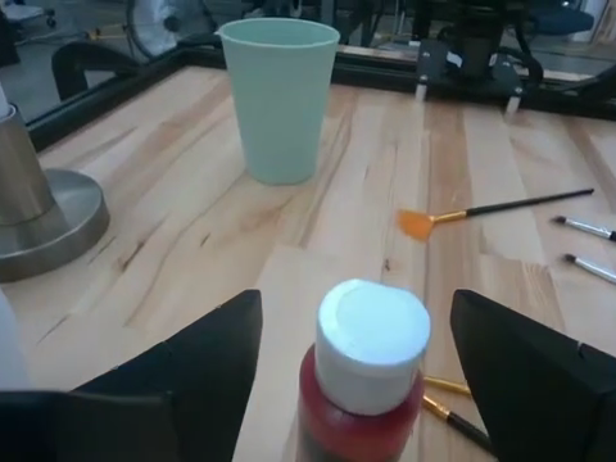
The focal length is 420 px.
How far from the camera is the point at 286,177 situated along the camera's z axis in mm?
326

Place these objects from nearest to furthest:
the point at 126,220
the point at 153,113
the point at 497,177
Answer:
the point at 126,220 < the point at 497,177 < the point at 153,113

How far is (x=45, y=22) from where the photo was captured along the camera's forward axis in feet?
12.00

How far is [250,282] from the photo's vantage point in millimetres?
244

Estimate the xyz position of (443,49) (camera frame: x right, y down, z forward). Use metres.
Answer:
(0.169, -0.227, 0.512)

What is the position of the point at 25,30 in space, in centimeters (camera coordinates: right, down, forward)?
(-227.1, -161.5, 342.7)

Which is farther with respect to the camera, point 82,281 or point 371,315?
point 82,281

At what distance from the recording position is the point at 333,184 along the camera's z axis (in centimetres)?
33.5

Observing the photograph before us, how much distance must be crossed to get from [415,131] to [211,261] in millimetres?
262

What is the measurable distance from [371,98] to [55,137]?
32.6 centimetres

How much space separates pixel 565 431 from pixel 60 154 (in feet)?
1.30

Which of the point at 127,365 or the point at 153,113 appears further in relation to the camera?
the point at 153,113

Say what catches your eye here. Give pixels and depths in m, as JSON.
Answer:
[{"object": "pale green plastic cup", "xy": [279, 96], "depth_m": 0.278}]

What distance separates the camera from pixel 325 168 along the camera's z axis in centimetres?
35.3

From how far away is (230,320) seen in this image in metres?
0.08

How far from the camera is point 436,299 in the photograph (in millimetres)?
237

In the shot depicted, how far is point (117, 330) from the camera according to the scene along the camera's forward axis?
0.21m

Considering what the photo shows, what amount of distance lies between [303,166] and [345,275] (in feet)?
0.36
